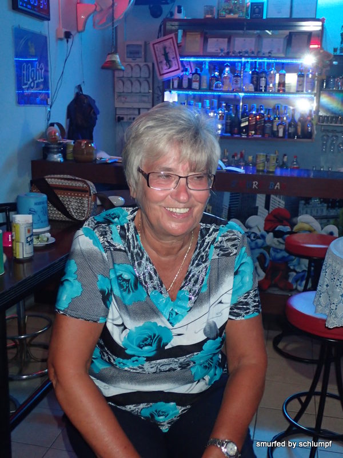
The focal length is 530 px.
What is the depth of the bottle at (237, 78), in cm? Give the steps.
Edge pixels: (237, 62), (237, 91)
Physical size ≈ 28.1 cm
Size in the image = 91 - 62 = 29 px
Distance from the camera = focal length × physical size / size in the image = 530 × 28.1 / 29 = 513.6 cm
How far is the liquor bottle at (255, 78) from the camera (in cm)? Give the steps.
Edge pixels: (255, 61), (255, 91)
Physical size ≈ 29.7 cm
Size in the image = 91 - 61 = 30 px
Distance from the camera = focal length × physical size / size in the image = 530 × 29.7 / 30 = 524.7 cm
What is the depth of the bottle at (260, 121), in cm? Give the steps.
Edge pixels: (261, 105), (259, 137)
Physical size ≈ 32.2 cm
Size in the image = √((261 - 259)² + (137 - 105)²) = 32 px
Distance from the camera = focal length × physical size / size in the image = 530 × 32.2 / 32 = 533.3 cm
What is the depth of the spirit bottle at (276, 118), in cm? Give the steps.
Edge pixels: (277, 104), (274, 137)
Physical size ≈ 33.1 cm
Size in the image = √((277 - 274)² + (137 - 104)²) = 33 px
Distance from the camera = focal length × physical size / size in the image = 530 × 33.1 / 33 = 531.6 cm
